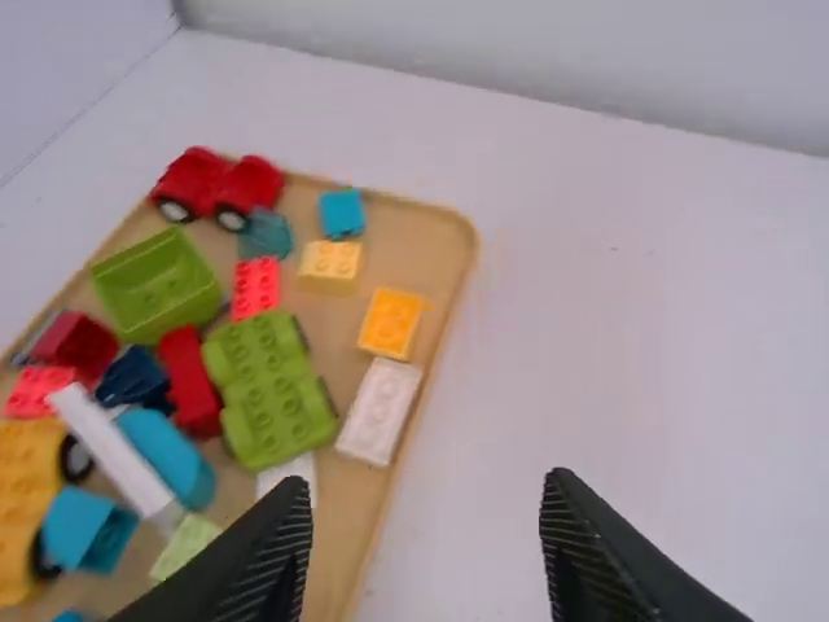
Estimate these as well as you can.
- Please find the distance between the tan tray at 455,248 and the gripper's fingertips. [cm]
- 30.6 cm from the fingertips.
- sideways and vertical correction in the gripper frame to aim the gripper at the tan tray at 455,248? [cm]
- It's 2.2 cm to the right and 5.2 cm down in the gripper's frame.
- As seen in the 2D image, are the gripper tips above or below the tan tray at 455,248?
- In the 2D image, the gripper tips are below the tan tray at 455,248.
